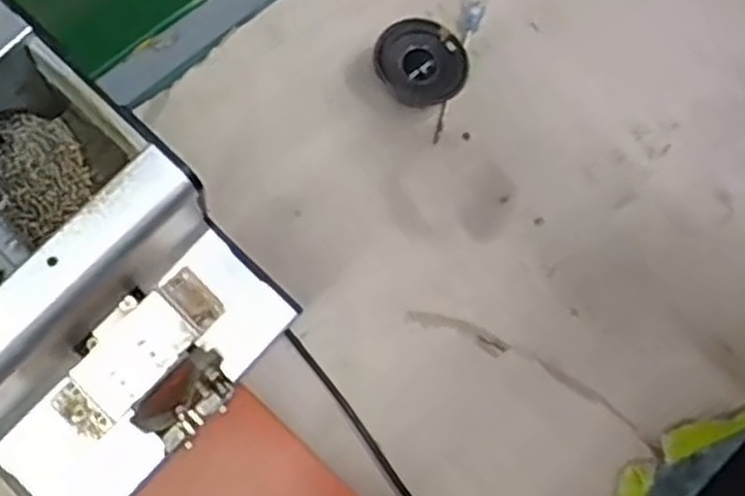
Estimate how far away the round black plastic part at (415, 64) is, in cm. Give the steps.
Edge pixels: (372, 63), (469, 63)
Actual size ~ 5.2 cm
Size in pixels = 469 - 372 = 97 px
Focal length ~ 820 px
Depth = focal length * actual size / size in pixels = 820 * 5.2 / 97 = 44.0 cm
